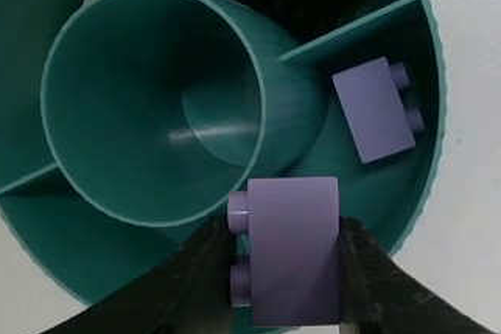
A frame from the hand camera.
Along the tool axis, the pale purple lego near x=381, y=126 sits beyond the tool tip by 2.2 inches.
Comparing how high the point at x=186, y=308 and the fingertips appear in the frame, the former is lower.
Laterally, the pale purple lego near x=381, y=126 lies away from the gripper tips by 1.2 inches to the right.
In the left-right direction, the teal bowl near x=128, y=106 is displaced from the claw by 2.2 inches to the left.
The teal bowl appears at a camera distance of 8.1 inches.
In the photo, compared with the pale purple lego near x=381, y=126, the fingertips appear lower.
